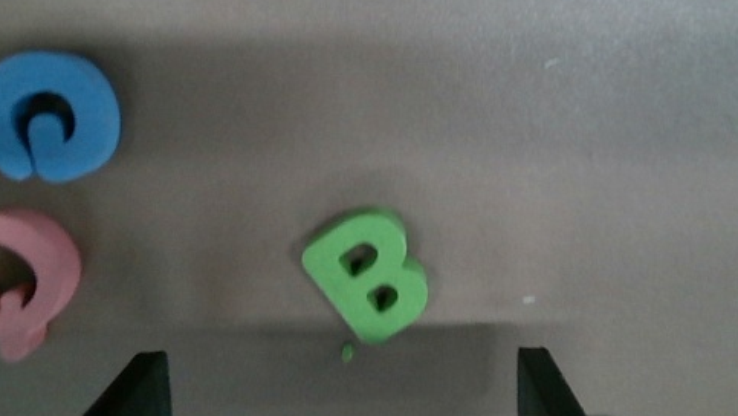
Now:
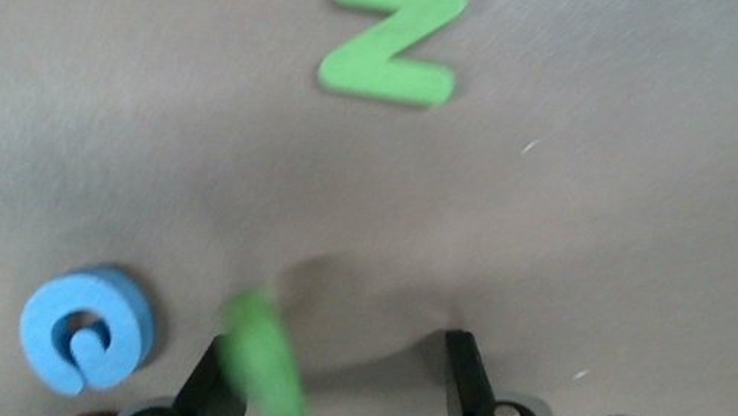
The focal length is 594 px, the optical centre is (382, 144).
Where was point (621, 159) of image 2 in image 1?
[632, 98]
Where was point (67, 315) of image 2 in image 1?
[34, 95]
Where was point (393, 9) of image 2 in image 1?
out of view
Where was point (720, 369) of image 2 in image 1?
[657, 323]
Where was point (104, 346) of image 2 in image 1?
[65, 137]
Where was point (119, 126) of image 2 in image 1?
out of view
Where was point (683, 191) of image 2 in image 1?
[679, 146]
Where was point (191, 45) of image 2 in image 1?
out of view
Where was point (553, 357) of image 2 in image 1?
[511, 271]
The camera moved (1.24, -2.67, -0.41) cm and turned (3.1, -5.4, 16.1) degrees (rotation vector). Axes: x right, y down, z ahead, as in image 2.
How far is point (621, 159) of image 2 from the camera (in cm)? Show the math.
Same point in image 1: (632, 98)
Lens distortion: small
With the camera's turn undone = (632, 98) rotated by (-3.1, 5.4, -16.1) degrees = (679, 50)
Parallax in y = 50 − 159 = -109 px
Pixels from centre = 50 − 144 = -94 px
Depth = (focal length × move down − pixels from centre × move ahead) ÷ parallax = (594 × (-2.67) − (-94) × (-0.41)) ÷ (-109) = (-1585.98 − 38.54) ÷ (-109) = -1624.52 ÷ (-109) = 14.9 cm
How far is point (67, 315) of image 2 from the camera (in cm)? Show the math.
Same point in image 1: (34, 95)
Lens distortion: small
With the camera's turn undone = (34, 95) rotated by (-3.1, 5.4, -16.1) degrees = (109, 215)
Parallax in y = 215 − 315 = -100 px
Pixels from centre = 215 − 144 = 71 px
Depth = (focal length × move down − pixels from centre × move ahead) ÷ parallax = (594 × (-2.67) − 71 × (-0.41)) ÷ (-100) = (-1585.98 − (-29.11)) ÷ (-100) = -1556.87 ÷ (-100) = 15.6 cm
